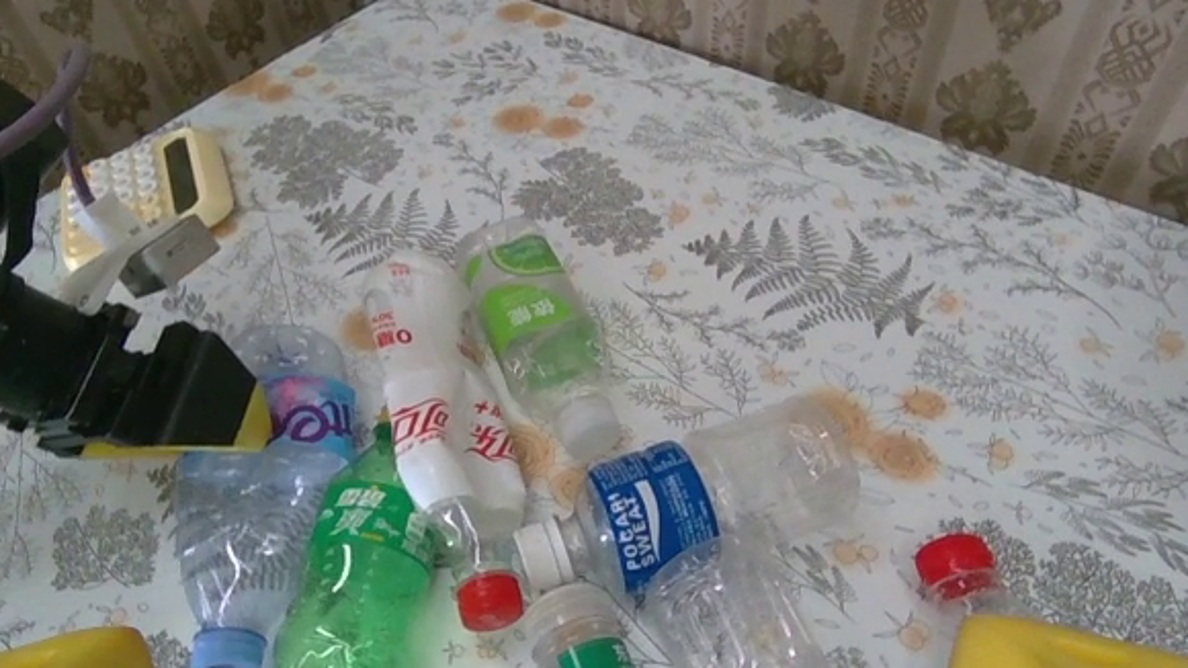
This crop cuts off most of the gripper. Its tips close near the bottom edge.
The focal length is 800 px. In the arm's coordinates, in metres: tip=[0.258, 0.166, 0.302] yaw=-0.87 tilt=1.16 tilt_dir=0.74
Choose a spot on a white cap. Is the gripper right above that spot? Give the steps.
White cap: at (588, 429)
Spot straight below the gripper: below the picture
Error right in the picture ~ -0.002 m
Error up in the picture ~ 0.210 m
Picture right, in the arm's axes = (cos(yaw), sin(yaw)) = (cos(-0.87), sin(-0.87)) = (0.645, -0.764)
Picture up, in the arm's axes = (-sin(yaw), cos(yaw)) = (0.764, 0.645)
Move = error right * picture right + error up * picture up = -0.002 * (0.645, -0.764) + 0.210 * (0.764, 0.645) = (0.159, 0.137) m
New position = tip + move = (0.258, 0.166) + (0.159, 0.137) = (0.417, 0.303) m
Length of the move = sqrt(0.159**2 + 0.137**2) = 0.210 m
Lined up (within 0.02 m)? 0.210 >= 0.02, so no
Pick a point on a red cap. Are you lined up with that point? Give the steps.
Red cap: at (488, 601)
Spot straight below the gripper: below the picture
Error right in the picture ~ -0.050 m
Error up in the picture ~ 0.118 m
Picture right, in the arm's axes = (cos(yaw), sin(yaw)) = (cos(-0.87), sin(-0.87)) = (0.645, -0.764)
Picture up, in the arm's axes = (-sin(yaw), cos(yaw)) = (0.764, 0.645)
Move = error right * picture right + error up * picture up = -0.050 * (0.645, -0.764) + 0.118 * (0.764, 0.645) = (0.058, 0.114) m
New position = tip + move = (0.258, 0.166) + (0.058, 0.114) = (0.316, 0.280) m
Length of the move = sqrt(0.058**2 + 0.114**2) = 0.128 m
Lined up (within 0.02 m)? 0.128 >= 0.02, so no
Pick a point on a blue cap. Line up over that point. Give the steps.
Blue cap: at (224, 652)
Spot straight below the gripper: below the picture
Error right in the picture ~ -0.174 m
Error up in the picture ~ 0.105 m
Picture right, in the arm's axes = (cos(yaw), sin(yaw)) = (cos(-0.87), sin(-0.87)) = (0.645, -0.764)
Picture up, in the arm's axes = (-sin(yaw), cos(yaw)) = (0.764, 0.645)
Move = error right * picture right + error up * picture up = -0.174 * (0.645, -0.764) + 0.105 * (0.764, 0.645) = (-0.032, 0.201) m
New position = tip + move = (0.258, 0.166) + (-0.032, 0.201) = (0.226, 0.367) m
Length of the move = sqrt((-0.032)**2 + 0.201**2) = 0.204 m
Lined up to begin with (within 0.02 m)? 0.204 >= 0.02, so no
